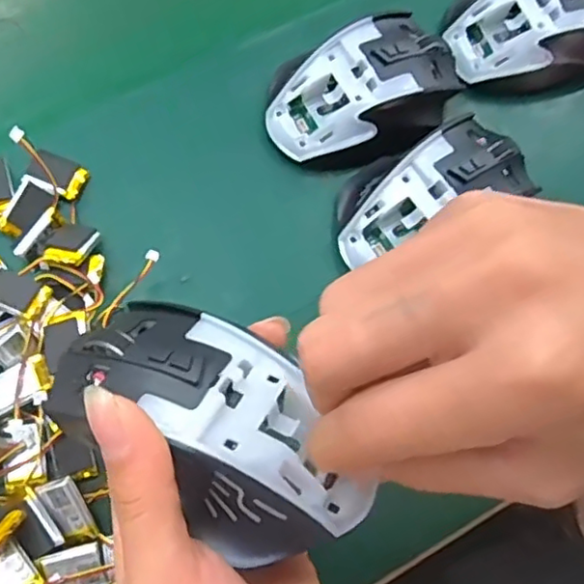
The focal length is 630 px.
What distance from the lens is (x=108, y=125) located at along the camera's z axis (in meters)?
0.393

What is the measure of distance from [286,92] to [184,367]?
22.0cm

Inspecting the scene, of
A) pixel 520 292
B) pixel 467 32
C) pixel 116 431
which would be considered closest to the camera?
pixel 520 292

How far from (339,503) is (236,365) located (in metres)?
0.055

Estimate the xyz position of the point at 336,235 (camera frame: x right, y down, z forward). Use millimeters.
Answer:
(23, -31, 358)

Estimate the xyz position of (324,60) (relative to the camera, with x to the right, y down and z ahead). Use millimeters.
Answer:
(16, -128, 360)

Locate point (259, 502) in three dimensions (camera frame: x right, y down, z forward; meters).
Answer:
(-0.011, 0.064, 0.189)

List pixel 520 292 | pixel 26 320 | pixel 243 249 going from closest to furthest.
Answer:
pixel 520 292, pixel 26 320, pixel 243 249

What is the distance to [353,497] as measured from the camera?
0.205 meters

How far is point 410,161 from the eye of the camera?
1.136ft

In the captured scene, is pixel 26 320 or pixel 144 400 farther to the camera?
pixel 26 320

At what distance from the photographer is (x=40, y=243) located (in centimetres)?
31.7

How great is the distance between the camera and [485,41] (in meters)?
0.408

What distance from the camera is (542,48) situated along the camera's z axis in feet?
1.286

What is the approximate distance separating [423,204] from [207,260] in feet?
0.388

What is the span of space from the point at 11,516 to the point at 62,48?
0.943ft

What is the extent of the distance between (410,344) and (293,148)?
0.756 feet

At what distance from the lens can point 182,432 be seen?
18.7 cm

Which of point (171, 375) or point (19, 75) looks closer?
point (171, 375)

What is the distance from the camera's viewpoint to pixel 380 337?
15.8cm

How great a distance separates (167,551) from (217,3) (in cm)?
37.3

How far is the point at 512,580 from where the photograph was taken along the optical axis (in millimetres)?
469

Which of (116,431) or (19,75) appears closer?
(116,431)
